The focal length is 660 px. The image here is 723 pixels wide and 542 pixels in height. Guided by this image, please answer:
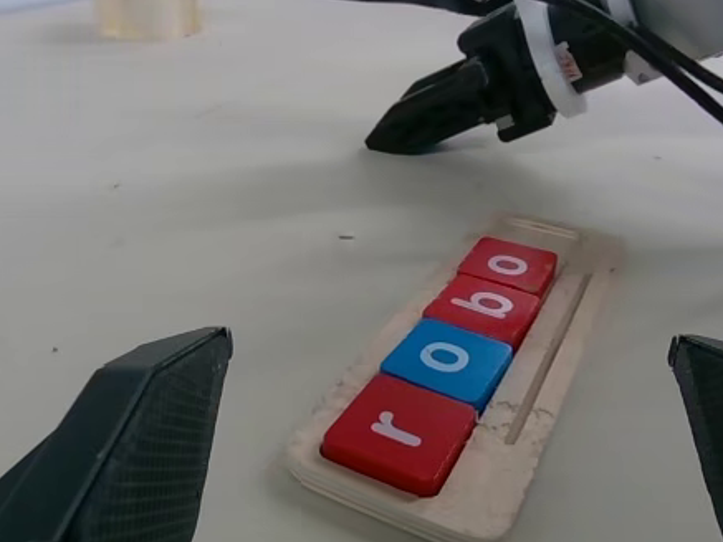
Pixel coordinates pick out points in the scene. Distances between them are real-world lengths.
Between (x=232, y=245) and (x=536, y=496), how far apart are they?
17.6cm

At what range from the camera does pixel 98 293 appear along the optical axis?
10.09 inches

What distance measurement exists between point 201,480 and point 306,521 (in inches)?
3.24

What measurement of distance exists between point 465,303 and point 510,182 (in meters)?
0.139

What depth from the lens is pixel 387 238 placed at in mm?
295

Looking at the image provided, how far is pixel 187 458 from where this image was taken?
0.273 feet

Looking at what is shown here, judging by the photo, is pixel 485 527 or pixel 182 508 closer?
pixel 182 508

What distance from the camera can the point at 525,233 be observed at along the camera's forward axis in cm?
28.4

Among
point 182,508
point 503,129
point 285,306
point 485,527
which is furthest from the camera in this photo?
point 503,129

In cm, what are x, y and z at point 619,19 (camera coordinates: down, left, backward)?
(-10.7, -10.9, -27.4)

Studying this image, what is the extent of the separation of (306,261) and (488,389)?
0.113 metres

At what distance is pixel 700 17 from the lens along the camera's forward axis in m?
0.270

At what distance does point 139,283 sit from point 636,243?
8.51 inches

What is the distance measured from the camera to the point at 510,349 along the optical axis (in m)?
0.205

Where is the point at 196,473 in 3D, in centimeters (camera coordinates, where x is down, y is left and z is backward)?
(2.7, 2.2, -8.6)

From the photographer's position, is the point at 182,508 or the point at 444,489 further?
the point at 444,489

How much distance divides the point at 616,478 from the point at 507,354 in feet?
0.162

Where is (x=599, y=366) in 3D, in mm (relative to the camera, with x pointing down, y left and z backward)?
(33, -82, -219)

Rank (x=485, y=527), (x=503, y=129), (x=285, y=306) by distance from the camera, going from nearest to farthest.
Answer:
(x=485, y=527) → (x=285, y=306) → (x=503, y=129)

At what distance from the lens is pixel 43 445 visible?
66mm

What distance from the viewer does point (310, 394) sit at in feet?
0.677

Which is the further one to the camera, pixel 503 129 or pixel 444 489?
pixel 503 129

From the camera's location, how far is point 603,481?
0.561 feet
